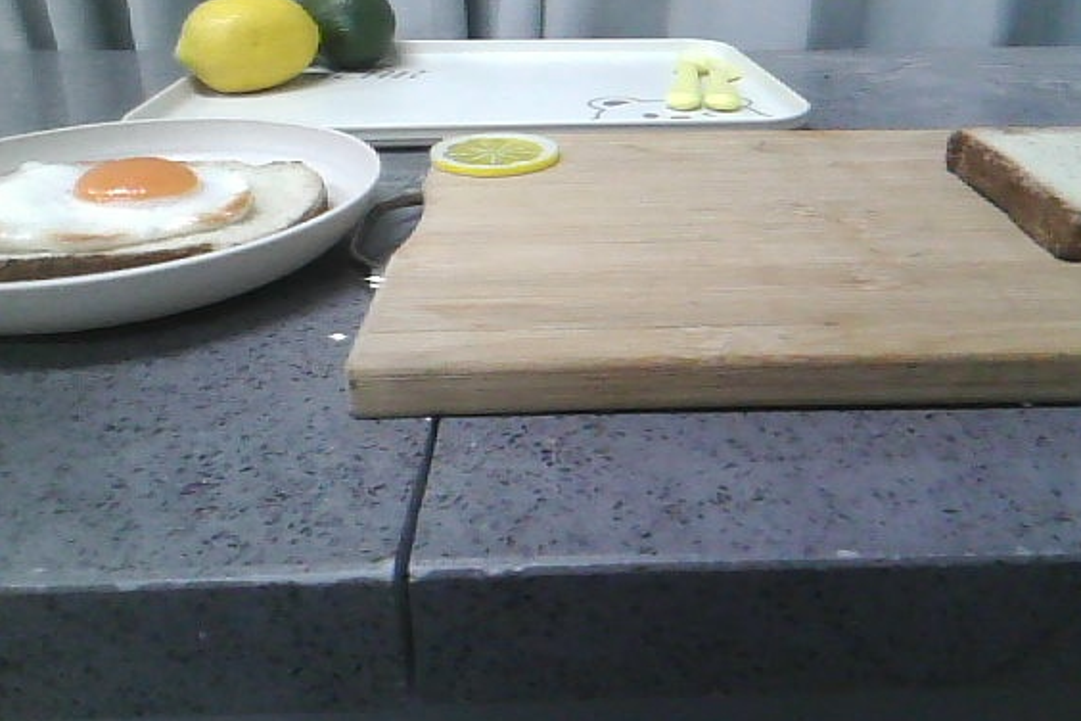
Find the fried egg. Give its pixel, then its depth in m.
(96, 200), 0.339 m
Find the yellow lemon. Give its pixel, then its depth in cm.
(236, 41), 58.3 cm
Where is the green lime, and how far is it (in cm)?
(355, 22), 65.0 cm
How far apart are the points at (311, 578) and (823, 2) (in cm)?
72.6
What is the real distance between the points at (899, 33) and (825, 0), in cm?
9.4
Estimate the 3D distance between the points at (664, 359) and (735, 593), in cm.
6.8
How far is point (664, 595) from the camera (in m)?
0.21
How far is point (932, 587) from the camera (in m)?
0.21
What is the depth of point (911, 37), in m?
0.85
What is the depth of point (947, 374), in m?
0.26
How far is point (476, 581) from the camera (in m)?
0.21
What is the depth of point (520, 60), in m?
0.73
